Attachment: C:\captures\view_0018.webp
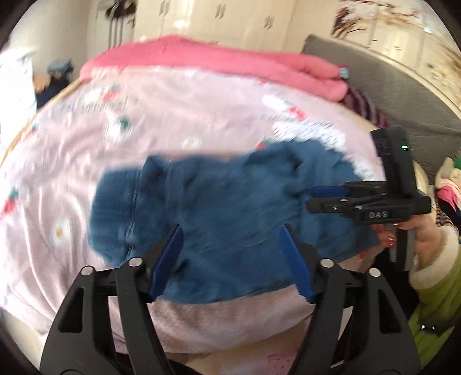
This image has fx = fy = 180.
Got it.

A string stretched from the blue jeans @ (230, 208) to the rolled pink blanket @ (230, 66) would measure 697 mm.
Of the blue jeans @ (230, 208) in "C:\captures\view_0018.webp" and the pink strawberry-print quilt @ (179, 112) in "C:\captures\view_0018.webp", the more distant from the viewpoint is the pink strawberry-print quilt.
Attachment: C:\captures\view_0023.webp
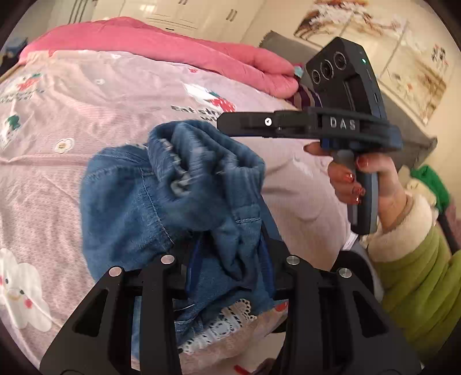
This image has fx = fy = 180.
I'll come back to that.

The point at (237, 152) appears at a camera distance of 130 mm.
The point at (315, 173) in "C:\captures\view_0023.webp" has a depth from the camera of 394 mm.
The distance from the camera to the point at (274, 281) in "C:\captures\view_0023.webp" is 68 mm.
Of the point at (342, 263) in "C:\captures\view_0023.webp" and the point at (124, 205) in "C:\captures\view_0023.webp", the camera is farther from the point at (342, 263) in "C:\captures\view_0023.webp".
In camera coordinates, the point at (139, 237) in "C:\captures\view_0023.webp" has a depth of 100 mm.
